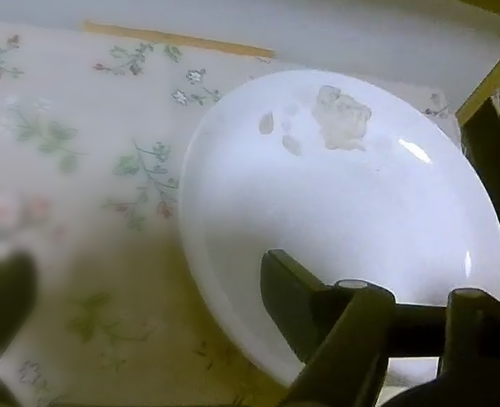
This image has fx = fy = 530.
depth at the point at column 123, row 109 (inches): 9.7
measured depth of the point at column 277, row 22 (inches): 11.7
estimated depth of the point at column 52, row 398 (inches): 6.9
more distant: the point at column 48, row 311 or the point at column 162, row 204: point at column 162, row 204
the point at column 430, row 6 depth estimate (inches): 11.8
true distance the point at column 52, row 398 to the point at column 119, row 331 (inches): 1.5
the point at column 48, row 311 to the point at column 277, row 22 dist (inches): 8.0
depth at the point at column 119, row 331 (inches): 7.8
